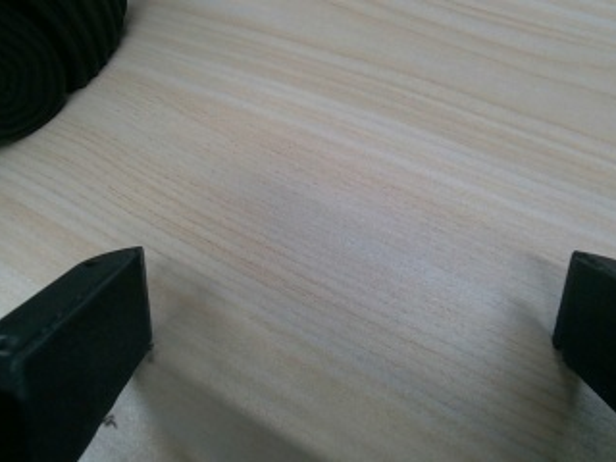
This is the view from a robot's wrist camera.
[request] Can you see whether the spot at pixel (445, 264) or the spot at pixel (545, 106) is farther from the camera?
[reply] The spot at pixel (545, 106)
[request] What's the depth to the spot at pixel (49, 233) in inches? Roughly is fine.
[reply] About 5 inches
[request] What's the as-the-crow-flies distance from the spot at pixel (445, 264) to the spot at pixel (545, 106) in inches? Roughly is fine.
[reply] About 3 inches
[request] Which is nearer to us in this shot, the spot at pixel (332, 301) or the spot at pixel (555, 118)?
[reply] The spot at pixel (332, 301)
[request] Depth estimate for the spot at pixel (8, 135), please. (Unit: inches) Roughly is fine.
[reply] About 5 inches
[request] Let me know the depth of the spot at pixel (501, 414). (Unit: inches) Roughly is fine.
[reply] About 4 inches
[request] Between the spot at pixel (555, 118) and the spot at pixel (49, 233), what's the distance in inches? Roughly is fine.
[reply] About 6 inches
